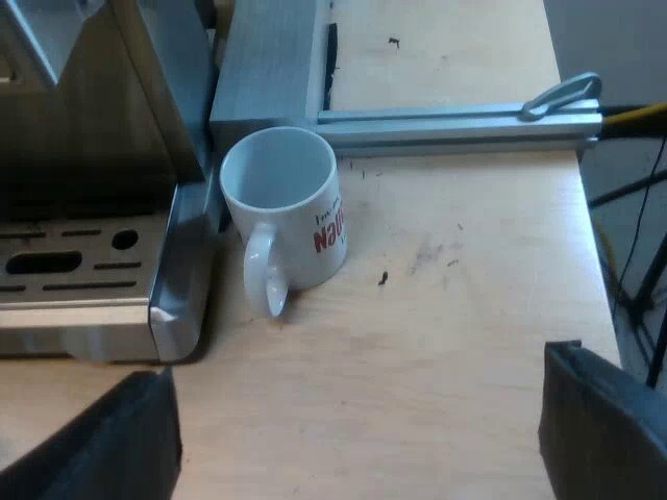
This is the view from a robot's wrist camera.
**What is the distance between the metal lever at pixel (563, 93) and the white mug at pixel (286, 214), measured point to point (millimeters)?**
About 273 mm

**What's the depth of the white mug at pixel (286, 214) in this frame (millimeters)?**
About 421 mm

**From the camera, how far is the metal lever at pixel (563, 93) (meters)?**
About 0.54 m

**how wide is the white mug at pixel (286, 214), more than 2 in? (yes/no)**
Yes

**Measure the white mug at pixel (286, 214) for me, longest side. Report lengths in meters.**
About 0.12 m

